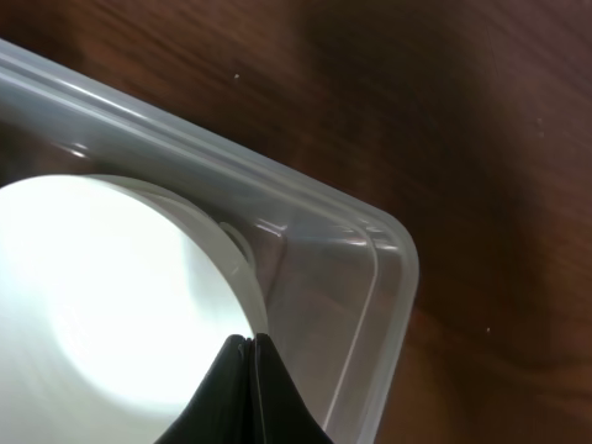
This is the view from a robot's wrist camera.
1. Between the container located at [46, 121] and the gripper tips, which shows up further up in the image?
The container located at [46, 121]
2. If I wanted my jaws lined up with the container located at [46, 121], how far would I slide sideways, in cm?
Left 9.4 cm
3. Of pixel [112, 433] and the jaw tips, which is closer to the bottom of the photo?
Pixel [112, 433]
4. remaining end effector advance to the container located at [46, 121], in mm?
117 mm
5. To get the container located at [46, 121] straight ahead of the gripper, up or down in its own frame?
Up
